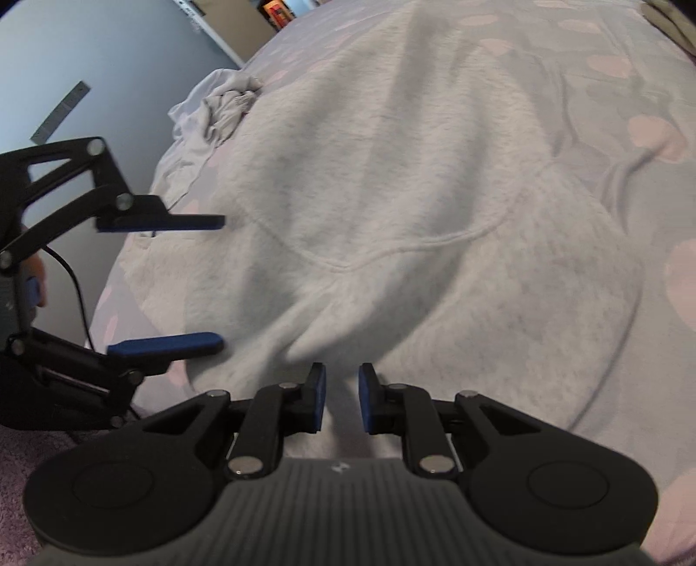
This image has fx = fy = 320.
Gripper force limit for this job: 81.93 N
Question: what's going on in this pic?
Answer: A wrist-camera view shows a gripper over a light grey garment spread on a spotted sheet, with a second gripper coming in from the left.

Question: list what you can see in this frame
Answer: Two black grippers with blue-lined fingers, a light grey garment, a smaller crumpled pale cloth, a spotted sheet and a blue-grey wall with a dark strip on it.

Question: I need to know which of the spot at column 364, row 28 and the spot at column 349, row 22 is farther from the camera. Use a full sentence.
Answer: Of the two, the spot at column 364, row 28 and the spot at column 349, row 22, the farther is the spot at column 349, row 22.

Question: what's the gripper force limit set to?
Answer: The gripper force limit is 81.93 N.

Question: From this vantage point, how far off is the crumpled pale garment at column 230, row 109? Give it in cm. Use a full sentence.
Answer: Along the camera's viewing axis, the crumpled pale garment at column 230, row 109 is 55.4 cm out.

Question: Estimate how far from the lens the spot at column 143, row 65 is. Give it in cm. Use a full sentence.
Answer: In camera coordinates, the spot at column 143, row 65 has a depth of 117.8 cm.

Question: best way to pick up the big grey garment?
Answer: Pinch a fold or edge, lift slowly.

